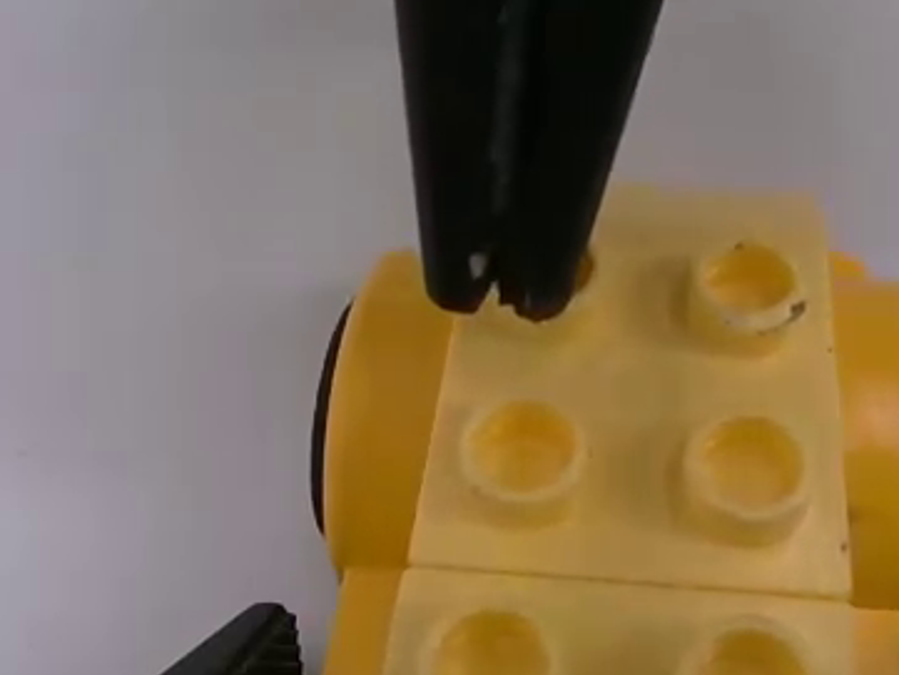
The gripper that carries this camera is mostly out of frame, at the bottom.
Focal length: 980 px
Tell me the sideways offset of the yellow block assembly at <631, 519> relative to the end effector. Measure in centimeters. 0.2 cm to the right or so.
Teleop question: on the wrist feed, do I drive up or down to aim at the yellow block assembly at <631, 519>? Up, in the image.
